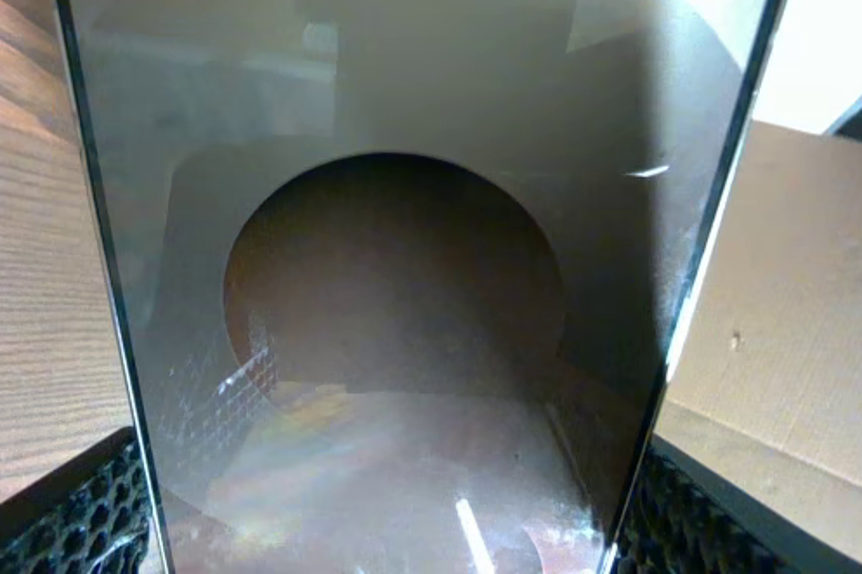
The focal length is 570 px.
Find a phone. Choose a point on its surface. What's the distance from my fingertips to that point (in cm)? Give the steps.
Where the fingertips would meet: pixel (383, 461), depth: about 9.5 cm
Phone: pixel (413, 137), depth: about 7.3 cm
Forward = object depth - fingertip depth = 7.3 - 9.5 = -2.2 cm
Right of the fingertips: about 0.4 cm
Down from the fingertips: about -5.0 cm
Distance = sqrt(forward^2 + right^2 + down^2) = sqrt((-2.2)^2 + 0.4^2 + (-5.0)^2) = 5.5 cm
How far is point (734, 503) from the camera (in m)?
0.069
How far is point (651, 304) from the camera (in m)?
0.081
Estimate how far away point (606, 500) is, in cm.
9.4
